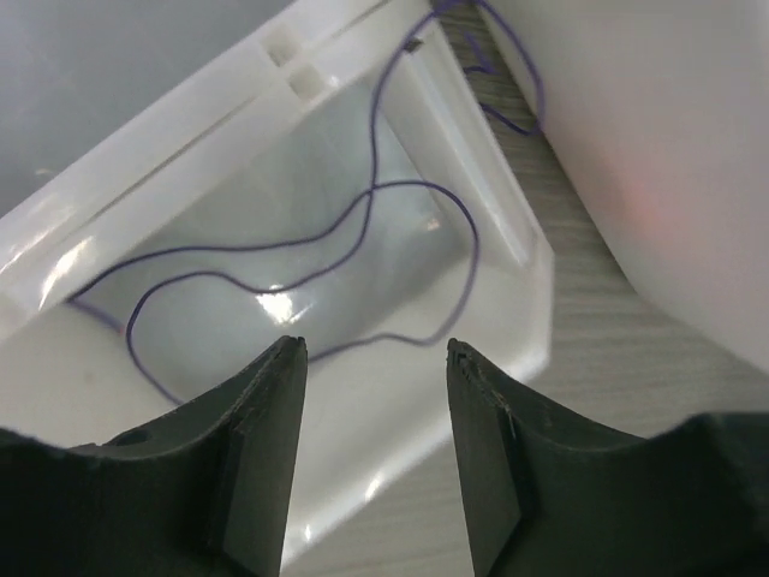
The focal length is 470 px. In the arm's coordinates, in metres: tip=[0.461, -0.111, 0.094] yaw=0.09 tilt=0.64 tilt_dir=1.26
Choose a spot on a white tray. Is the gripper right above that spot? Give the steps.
White tray: pixel (529, 259)
Spot straight below the gripper: (332, 288)
Gap right in the image ≈ 0.069 m
Gap up in the image ≈ 0.019 m
Image right, in the arm's axes = (cos(yaw), sin(yaw)) = (cos(0.09), sin(0.09)) = (0.996, 0.090)
Image up, in the arm's axes = (-sin(yaw), cos(yaw)) = (-0.090, 0.996)
Move = gap right · image right + gap up · image up = 0.069 · (0.996, 0.090) + 0.019 · (-0.090, 0.996) = (0.067, 0.025) m
New position = tip + move = (0.461, -0.111) + (0.067, 0.025) = (0.528, -0.086) m
Distance to move = √(0.067² + 0.025²) = 0.072 m
Lined up (within 0.02 m)? 0.072 ≥ 0.02, so no
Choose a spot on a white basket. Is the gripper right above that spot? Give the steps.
White basket: pixel (649, 144)
Spot straight below the gripper: (332, 288)
Gap right in the image ≈ 0.072 m
Gap up in the image ≈ 0.062 m
Image right, in the arm's axes = (cos(yaw), sin(yaw)) = (cos(0.09), sin(0.09)) = (0.996, 0.090)
Image up, in the arm's axes = (-sin(yaw), cos(yaw)) = (-0.090, 0.996)
Move = gap right · image right + gap up · image up = 0.072 · (0.996, 0.090) + 0.062 · (-0.090, 0.996) = (0.066, 0.068) m
New position = tip + move = (0.461, -0.111) + (0.066, 0.068) = (0.527, -0.043) m
Distance to move = √(0.066² + 0.068²) = 0.095 m
Lined up (within 0.02 m)? 0.095 ≥ 0.02, so no
